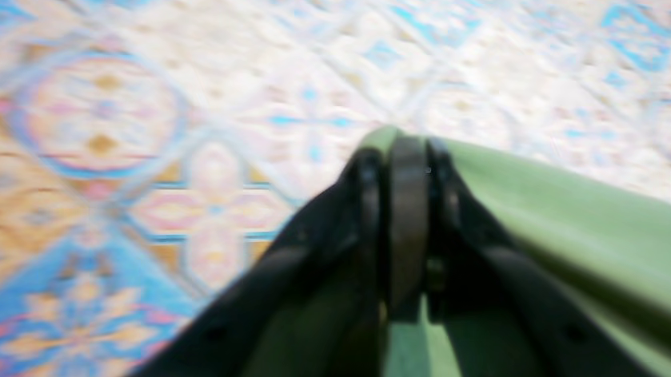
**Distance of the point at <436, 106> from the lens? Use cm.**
Its depth is about 33.1cm.

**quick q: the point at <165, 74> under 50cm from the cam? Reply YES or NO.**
YES

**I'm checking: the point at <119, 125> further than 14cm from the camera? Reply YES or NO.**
YES

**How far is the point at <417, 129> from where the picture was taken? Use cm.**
It's roughly 31.8cm from the lens.

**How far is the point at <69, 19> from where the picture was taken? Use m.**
I'd say 0.306m.

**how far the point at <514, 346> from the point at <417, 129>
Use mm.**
Roughly 266mm.

